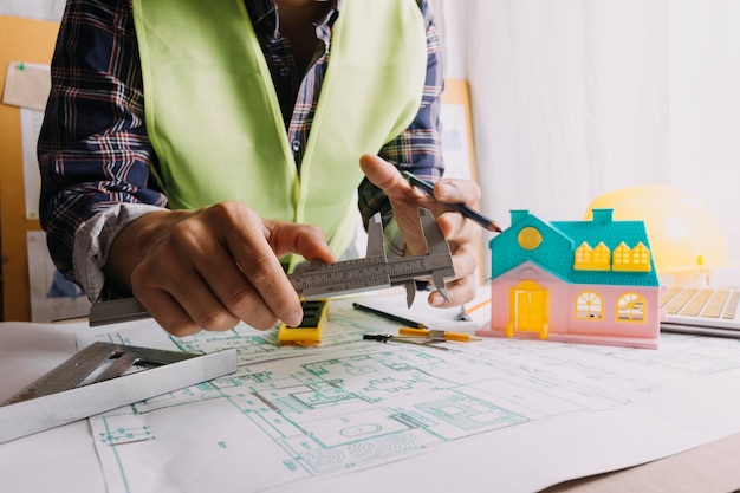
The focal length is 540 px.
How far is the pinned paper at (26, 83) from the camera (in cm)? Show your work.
Edge pixels: (32, 63), (24, 108)
True span across the view ≈ 10.7 cm
Span in pixels = √((32 − 24)² + (108 − 63)²) = 46 px
Depth = focal length × true span / span in pixels = 540 × 10.7 / 46 = 125.6 cm
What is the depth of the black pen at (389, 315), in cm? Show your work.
Edge pixels: (352, 304), (426, 328)
True span across the view ≈ 11.6 cm
Span in pixels = √((426 − 352)² + (328 − 304)²) = 78 px
Depth = focal length × true span / span in pixels = 540 × 11.6 / 78 = 80.3 cm
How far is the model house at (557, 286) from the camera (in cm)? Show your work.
Edge pixels: (491, 279), (659, 279)
True span across the view ≈ 22.1 cm
Span in pixels = 659 − 491 = 168 px
Depth = focal length × true span / span in pixels = 540 × 22.1 / 168 = 71.0 cm
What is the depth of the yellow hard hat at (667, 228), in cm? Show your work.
Edge pixels: (614, 191), (719, 267)
True span across the view ≈ 23.5 cm
Span in pixels = √((719 − 614)² + (267 − 191)²) = 130 px
Depth = focal length × true span / span in pixels = 540 × 23.5 / 130 = 97.6 cm
